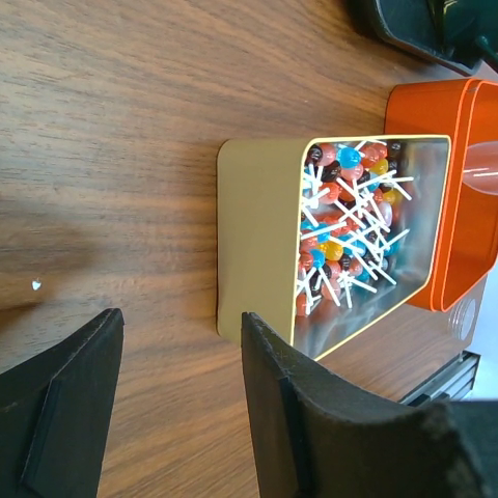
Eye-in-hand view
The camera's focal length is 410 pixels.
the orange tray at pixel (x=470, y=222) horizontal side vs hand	Right.
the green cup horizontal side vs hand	Right.
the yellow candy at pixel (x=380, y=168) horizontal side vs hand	Right.
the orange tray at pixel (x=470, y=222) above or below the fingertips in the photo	Above.
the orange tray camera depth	0.449 metres.
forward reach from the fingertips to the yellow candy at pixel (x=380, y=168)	0.167 metres.
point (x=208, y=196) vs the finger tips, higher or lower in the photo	Higher.
